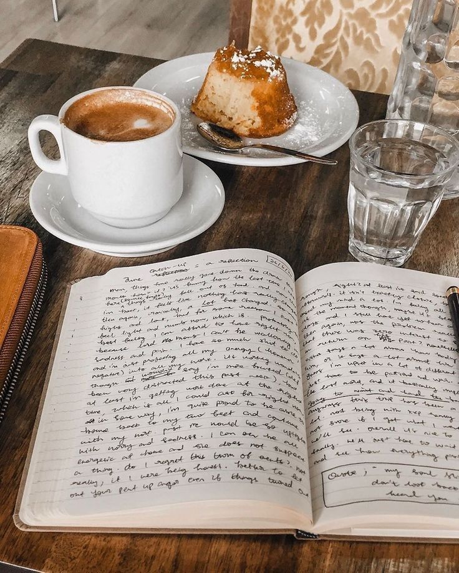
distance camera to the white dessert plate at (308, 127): 0.727 meters
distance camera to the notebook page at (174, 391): 0.499 meters
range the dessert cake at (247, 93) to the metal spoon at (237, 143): 0.047 meters
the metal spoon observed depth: 0.691 meters
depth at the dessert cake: 0.710 meters
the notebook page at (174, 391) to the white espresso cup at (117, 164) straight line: 0.157 meters
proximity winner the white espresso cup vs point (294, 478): Point (294, 478)
